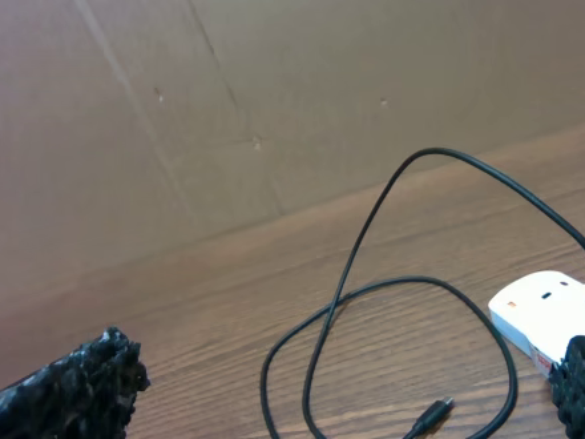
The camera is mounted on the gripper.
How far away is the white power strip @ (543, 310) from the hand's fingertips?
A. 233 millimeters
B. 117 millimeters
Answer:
A. 233 millimeters
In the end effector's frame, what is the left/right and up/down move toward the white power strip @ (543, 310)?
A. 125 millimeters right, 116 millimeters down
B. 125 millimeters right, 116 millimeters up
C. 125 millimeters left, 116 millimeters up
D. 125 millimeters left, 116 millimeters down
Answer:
A. 125 millimeters right, 116 millimeters down
